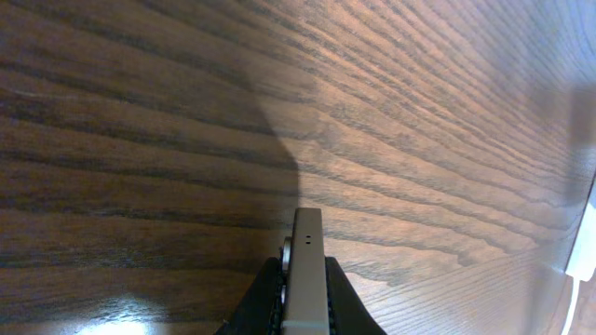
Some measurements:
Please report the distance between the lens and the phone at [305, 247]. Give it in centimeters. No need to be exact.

About 9 cm.

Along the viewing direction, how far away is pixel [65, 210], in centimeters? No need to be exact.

About 7 cm.

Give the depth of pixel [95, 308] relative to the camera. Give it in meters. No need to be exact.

About 0.08 m.

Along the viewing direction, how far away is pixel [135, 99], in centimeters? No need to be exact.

About 7 cm.

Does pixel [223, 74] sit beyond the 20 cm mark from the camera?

No.

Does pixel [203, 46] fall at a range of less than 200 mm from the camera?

Yes.

